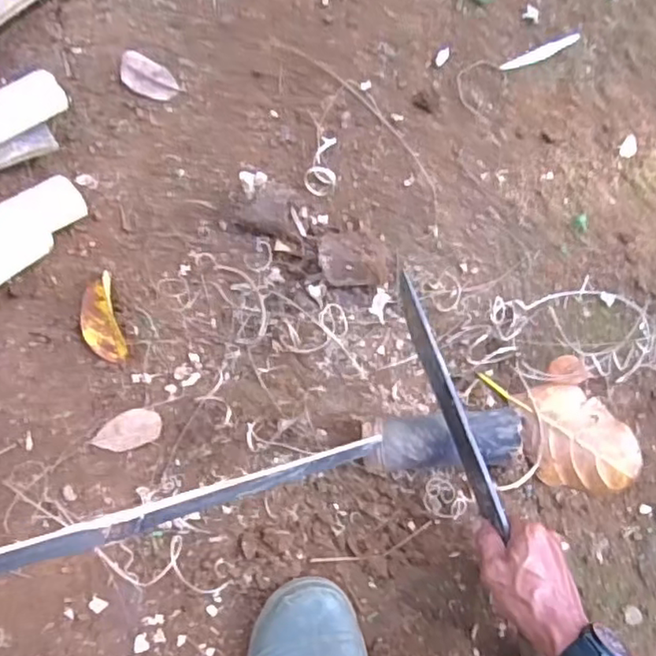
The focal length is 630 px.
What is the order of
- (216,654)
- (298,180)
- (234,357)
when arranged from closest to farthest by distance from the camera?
(216,654)
(234,357)
(298,180)

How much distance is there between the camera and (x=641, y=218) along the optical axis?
621 mm

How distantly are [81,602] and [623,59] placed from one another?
72.5 cm

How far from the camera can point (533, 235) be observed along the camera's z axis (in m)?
0.629

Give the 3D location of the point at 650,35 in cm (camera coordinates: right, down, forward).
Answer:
(33.1, -28.5, 69.0)

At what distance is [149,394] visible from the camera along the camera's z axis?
1.939ft

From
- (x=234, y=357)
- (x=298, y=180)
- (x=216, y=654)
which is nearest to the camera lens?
(x=216, y=654)

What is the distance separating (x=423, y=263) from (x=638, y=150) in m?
0.247

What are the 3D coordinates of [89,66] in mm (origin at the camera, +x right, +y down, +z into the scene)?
(-207, -220, 687)

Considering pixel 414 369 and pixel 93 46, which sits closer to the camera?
pixel 414 369

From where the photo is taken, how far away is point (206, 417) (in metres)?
0.581

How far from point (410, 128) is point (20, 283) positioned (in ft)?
1.252

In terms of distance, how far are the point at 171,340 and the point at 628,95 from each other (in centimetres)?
50.8

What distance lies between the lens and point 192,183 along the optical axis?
0.660 metres

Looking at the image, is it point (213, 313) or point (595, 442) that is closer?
point (595, 442)

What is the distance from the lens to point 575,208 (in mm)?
633

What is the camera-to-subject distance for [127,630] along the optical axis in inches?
20.58

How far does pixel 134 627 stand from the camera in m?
0.524

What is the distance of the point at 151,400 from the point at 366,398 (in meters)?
0.190

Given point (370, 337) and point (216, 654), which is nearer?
point (216, 654)

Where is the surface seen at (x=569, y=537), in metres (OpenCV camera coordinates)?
(0.229, 0.198, 0.547)

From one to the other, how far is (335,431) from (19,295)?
11.61 inches

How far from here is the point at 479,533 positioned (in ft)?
1.617
